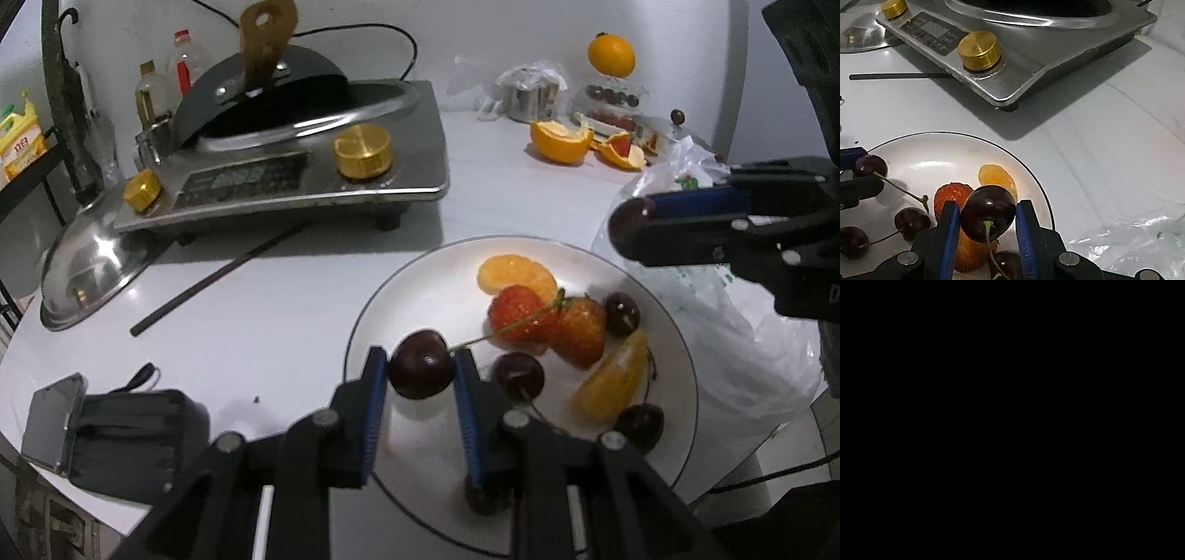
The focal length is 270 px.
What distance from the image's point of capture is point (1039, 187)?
201mm

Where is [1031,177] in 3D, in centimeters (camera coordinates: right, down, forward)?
(1.5, 2.9, 20.9)

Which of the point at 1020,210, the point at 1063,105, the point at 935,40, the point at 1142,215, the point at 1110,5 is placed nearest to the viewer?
the point at 1020,210

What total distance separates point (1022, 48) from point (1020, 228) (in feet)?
0.673

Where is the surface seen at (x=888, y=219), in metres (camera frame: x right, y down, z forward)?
(-0.102, 0.067, 0.199)

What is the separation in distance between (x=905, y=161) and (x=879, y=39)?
34.2cm

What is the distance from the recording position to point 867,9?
0.452 metres

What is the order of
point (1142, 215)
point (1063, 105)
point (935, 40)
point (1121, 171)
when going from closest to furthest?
point (1142, 215)
point (1121, 171)
point (935, 40)
point (1063, 105)

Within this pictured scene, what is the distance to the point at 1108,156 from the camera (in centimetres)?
27.5

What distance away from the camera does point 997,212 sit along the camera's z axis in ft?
0.380

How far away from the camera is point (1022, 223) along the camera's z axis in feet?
0.342

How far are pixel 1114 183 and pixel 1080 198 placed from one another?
0.041m

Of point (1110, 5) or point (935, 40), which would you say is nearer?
point (935, 40)

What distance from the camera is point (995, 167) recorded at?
0.221 m

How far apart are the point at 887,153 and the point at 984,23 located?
0.193 meters

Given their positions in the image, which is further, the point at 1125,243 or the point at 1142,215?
the point at 1142,215

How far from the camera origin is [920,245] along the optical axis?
0.282 ft

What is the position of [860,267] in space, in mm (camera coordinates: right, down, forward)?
(-114, 99, 164)

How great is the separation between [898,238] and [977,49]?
0.177 m

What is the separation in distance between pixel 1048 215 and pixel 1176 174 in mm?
178

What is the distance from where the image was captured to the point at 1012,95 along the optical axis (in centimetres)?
22.9

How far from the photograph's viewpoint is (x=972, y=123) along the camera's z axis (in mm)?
296

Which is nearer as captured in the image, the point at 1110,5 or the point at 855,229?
the point at 855,229
